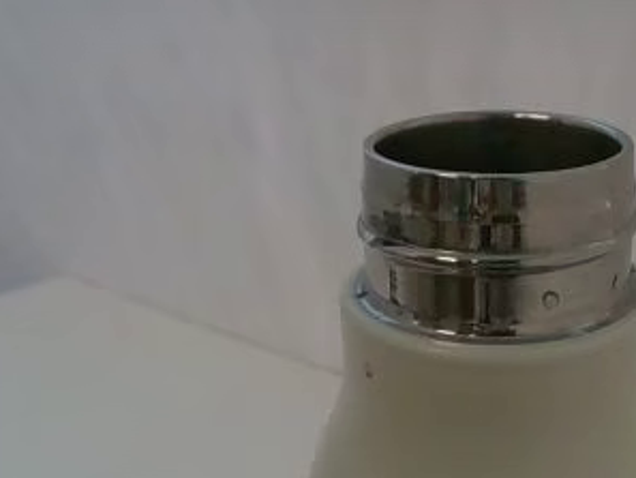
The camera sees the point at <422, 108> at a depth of 499 mm.
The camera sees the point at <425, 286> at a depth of 113 mm.
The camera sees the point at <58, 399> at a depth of 592 mm.
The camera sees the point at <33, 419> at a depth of 570 mm.
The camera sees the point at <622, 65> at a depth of 413 mm.
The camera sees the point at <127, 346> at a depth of 674 mm.
